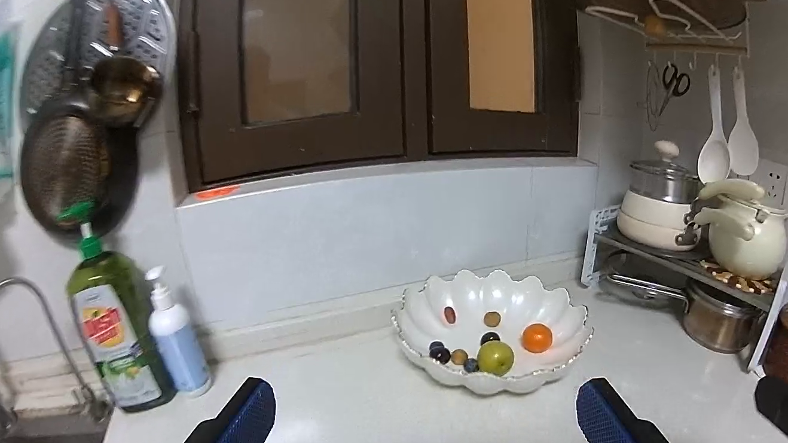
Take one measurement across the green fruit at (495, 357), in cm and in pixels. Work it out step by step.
Real size ≈ 4.8 cm
Edge pixels: (478, 352), (513, 362)
Size in the image = √((513 - 478)² + (362 - 352)²) = 36 px
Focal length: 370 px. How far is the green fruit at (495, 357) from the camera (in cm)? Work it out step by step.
Depth = focal length × real size / size in the image = 370 × 4.8 / 36 = 49.3 cm
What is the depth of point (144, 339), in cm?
37.7
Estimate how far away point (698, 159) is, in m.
0.517
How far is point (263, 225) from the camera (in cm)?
49.0
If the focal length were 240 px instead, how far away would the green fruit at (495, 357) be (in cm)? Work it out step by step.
Depth = focal length × real size / size in the image = 240 × 4.8 / 36 = 32.0 cm
